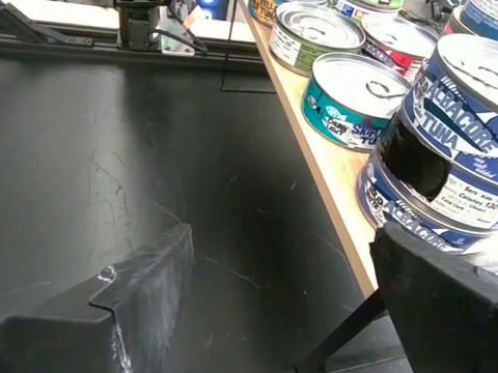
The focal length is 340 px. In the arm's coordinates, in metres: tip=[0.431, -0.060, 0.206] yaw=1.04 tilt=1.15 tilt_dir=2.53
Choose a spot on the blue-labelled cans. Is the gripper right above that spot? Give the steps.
Blue-labelled cans: at (488, 135)
Spot straight below the gripper: below the image
Error right in the image ≈ 0.081 m
Error up in the image ≈ 0.048 m
Image right, in the arm's axes = (cos(yaw), sin(yaw)) = (cos(1.04), sin(1.04)) = (0.506, 0.862)
Image up, in the arm's axes = (-sin(yaw), cos(yaw)) = (-0.862, 0.506)
Move = error right × image right + error up × image up = 0.081 × (0.506, 0.862) + 0.048 × (-0.862, 0.506) = (0.000, 0.094) m
Target = tip + move = (0.431, -0.060) + (0.000, 0.094) = (0.431, 0.034) m
Distance to move = √(0.000² + 0.094²) = 0.094 m
Lined up (within 0.02 m)? 0.094 ≥ 0.02, so no
